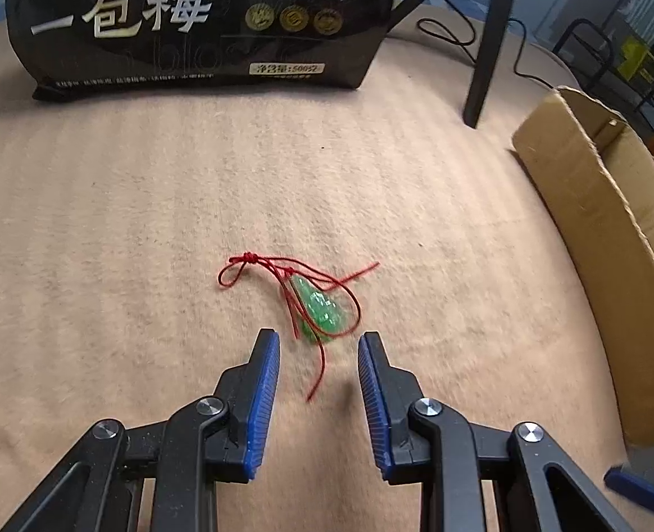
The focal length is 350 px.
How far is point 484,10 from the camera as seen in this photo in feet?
1.58

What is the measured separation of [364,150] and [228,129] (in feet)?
0.26

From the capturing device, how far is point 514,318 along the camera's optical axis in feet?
0.54

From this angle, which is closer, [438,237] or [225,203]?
[225,203]

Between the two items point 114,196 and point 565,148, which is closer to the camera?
point 114,196

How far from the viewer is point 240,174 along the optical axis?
0.532ft

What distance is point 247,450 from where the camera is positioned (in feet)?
0.23

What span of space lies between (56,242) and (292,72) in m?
0.16

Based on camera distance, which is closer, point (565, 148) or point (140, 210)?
point (140, 210)

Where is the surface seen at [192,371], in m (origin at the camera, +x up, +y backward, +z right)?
(-0.040, -0.119, -0.050)

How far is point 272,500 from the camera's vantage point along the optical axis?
0.344 ft

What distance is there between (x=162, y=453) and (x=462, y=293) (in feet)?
0.48

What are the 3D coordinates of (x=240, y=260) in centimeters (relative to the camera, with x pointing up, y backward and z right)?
(0.2, -14.0, -3.6)

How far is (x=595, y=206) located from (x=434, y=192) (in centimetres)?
10.7

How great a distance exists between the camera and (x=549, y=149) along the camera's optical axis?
0.20 meters

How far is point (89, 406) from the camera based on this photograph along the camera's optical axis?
10.1cm

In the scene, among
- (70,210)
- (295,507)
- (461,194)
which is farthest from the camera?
(461,194)

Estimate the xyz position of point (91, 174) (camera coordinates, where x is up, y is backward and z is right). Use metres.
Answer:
(0.046, -0.141, -0.119)

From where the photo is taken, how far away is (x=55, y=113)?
0.491 ft

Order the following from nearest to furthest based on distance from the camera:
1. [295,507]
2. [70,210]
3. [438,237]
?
[295,507], [70,210], [438,237]

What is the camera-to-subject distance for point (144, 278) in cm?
12.8

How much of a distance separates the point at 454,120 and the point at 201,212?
194mm

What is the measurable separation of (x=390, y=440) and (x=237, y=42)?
0.668 ft
